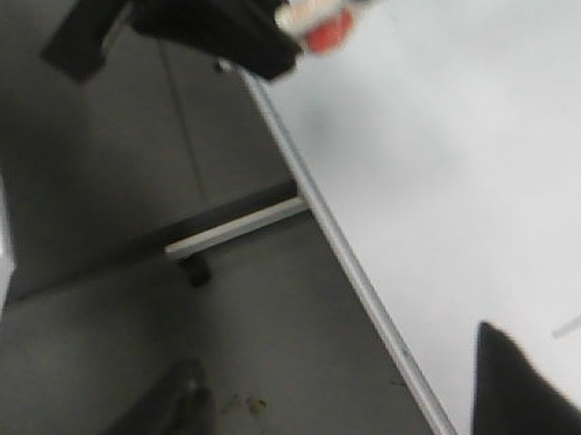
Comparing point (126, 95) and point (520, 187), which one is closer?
point (520, 187)

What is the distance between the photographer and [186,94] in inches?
40.53

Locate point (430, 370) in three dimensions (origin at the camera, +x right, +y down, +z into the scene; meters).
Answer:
(0.099, 0.109, 0.468)

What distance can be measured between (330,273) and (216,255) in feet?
0.796

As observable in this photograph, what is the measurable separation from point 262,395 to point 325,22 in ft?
3.311

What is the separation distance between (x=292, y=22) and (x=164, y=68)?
0.706 meters

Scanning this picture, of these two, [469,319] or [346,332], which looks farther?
[346,332]

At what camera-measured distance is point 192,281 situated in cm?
136.1

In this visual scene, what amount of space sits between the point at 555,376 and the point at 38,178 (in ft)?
2.993

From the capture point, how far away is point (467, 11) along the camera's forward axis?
0.444 metres

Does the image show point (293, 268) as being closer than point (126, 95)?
No

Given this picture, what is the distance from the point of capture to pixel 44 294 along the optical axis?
1379mm

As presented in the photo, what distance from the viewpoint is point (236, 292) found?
1.349 metres

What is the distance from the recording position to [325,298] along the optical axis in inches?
52.04

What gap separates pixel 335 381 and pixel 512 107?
88.9 centimetres

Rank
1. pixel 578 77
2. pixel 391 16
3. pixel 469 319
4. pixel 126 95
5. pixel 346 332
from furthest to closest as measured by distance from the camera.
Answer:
1. pixel 346 332
2. pixel 126 95
3. pixel 391 16
4. pixel 469 319
5. pixel 578 77

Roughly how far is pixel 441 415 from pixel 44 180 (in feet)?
2.742

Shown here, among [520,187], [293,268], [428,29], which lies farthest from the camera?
[293,268]

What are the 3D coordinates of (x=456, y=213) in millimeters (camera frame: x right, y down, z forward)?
(114, -3, 452)

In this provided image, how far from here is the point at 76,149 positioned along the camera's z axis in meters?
1.064

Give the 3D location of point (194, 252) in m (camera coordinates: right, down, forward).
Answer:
(-0.188, 0.070, 1.332)

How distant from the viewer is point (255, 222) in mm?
1343

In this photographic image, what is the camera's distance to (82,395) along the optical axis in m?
1.248
